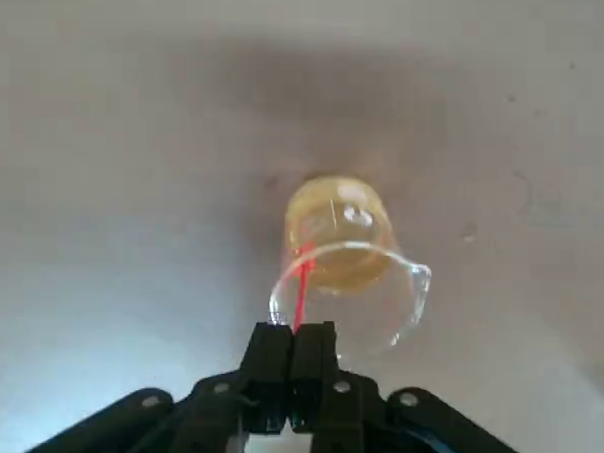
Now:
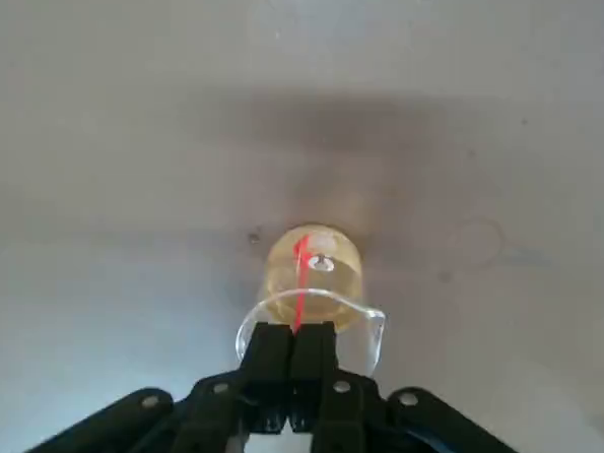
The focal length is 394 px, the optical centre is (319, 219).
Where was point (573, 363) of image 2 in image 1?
[575, 313]
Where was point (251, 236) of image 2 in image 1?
[266, 183]
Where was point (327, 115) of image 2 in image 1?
[356, 51]
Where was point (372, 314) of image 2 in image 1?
[414, 269]
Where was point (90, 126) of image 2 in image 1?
[80, 56]
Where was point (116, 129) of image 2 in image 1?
[111, 60]
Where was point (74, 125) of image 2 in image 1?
[60, 54]
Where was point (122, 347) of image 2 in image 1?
[119, 306]
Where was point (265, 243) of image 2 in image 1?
[279, 193]
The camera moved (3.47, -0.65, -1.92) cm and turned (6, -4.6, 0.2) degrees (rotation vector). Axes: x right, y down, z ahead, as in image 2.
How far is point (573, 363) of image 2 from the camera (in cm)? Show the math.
In image 1: (575, 313)
Lens distortion: small
With the camera's turn undone = (575, 313) rotated by (-6, 4.6, -0.2) degrees = (633, 364)
Parallax in x = 633 - 573 = 60 px
Pixels from centre = 633 - 319 = 314 px
Depth = (focal length * move right - pixels from centre * move ahead) / parallax = (394 * 3.47 - 314 * (-1.92)) / 60 = (1367.18 - (-602.88)) / 60 = 1970.06 / 60 = 32.8 cm
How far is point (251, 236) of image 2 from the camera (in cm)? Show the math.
In image 1: (266, 183)
Lens distortion: small
With the camera's turn undone = (266, 183) rotated by (-6, 4.6, -0.2) degrees = (298, 225)
Parallax in x = 298 - 251 = 47 px
Pixels from centre = 298 - 319 = -21 px
Depth = (focal length * move right - pixels from centre * move ahead) / parallax = (394 * 3.47 - (-21) * (-1.92)) / 47 = (1367.18 - 40.32) / 47 = 1326.86 / 47 = 28.2 cm
